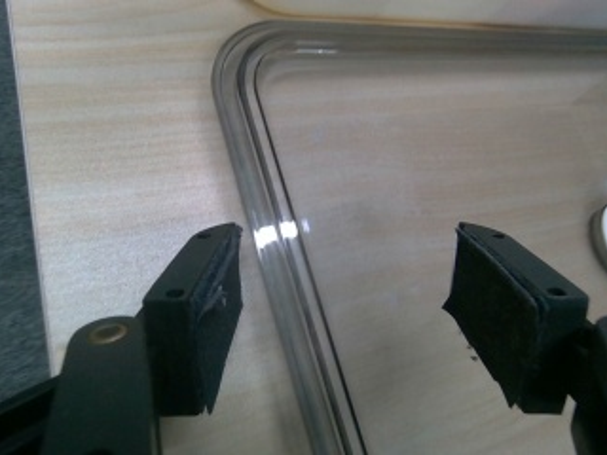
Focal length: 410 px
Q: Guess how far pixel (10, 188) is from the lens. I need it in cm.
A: ~66.5 centimetres
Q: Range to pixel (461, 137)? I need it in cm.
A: ~15.5 centimetres
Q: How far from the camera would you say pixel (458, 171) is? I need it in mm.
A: ~149 millimetres
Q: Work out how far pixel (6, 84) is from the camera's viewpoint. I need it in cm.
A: ~71.8 centimetres
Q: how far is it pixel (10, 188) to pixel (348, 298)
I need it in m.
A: ~0.736 metres
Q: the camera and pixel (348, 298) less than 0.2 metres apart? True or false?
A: true
